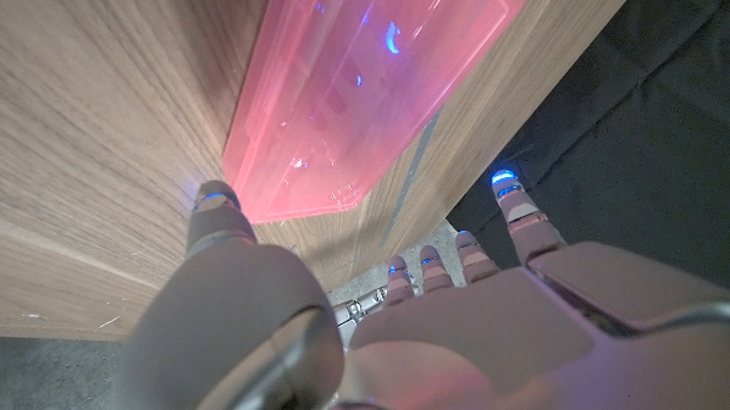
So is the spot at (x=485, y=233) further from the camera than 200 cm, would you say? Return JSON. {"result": false}
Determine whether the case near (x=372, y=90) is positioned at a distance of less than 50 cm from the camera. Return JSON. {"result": true}
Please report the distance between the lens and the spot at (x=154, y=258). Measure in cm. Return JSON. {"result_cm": 26.8}
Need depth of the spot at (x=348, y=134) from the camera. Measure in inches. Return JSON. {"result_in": 10.4}
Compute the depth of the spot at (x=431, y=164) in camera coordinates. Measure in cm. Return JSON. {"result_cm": 44.2}
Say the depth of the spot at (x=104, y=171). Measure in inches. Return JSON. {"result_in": 6.8}
